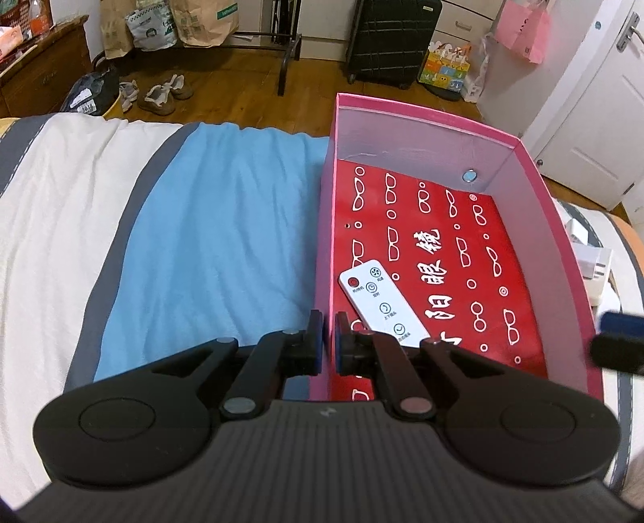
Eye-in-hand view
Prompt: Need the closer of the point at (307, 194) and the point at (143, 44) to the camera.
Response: The point at (307, 194)

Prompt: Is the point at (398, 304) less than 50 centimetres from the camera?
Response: Yes

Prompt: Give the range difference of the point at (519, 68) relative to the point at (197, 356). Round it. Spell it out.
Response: Ninety-one centimetres

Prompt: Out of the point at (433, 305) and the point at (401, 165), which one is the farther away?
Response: The point at (401, 165)

